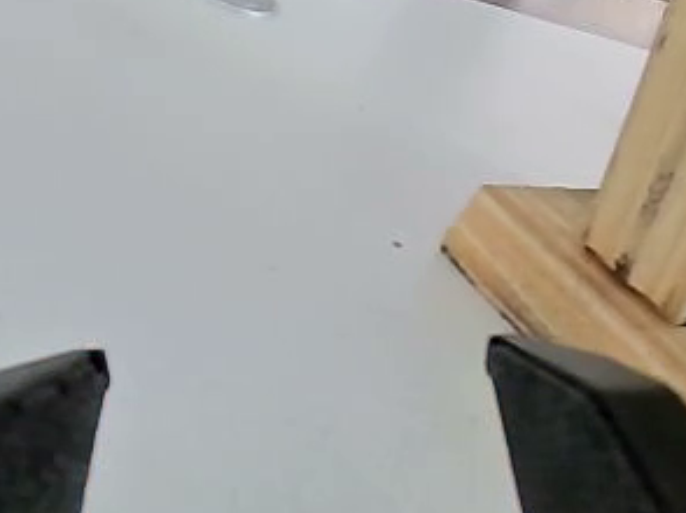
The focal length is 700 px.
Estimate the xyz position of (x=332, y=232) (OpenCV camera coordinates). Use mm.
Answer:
(-4, -9, 258)

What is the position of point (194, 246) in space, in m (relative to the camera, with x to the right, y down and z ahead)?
(-0.046, -0.003, 0.216)

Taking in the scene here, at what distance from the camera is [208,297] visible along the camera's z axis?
198mm

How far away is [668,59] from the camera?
224 mm

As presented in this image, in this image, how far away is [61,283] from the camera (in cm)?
17.8

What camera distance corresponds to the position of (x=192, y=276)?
20.2cm

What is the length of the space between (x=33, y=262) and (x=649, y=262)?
187 millimetres

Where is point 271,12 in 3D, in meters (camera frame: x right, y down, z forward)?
(-0.043, -0.141, 0.429)

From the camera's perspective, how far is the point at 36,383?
75 millimetres

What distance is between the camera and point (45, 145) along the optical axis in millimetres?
228

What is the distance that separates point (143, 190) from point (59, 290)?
0.208ft

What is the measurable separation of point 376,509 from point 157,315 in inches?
2.94

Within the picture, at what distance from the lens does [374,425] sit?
0.182 meters

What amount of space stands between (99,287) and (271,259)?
0.062 metres

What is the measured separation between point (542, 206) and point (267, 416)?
0.476 feet

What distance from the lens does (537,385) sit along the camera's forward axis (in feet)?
0.277

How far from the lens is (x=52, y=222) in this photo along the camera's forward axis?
0.197 metres

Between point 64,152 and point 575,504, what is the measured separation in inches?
8.01
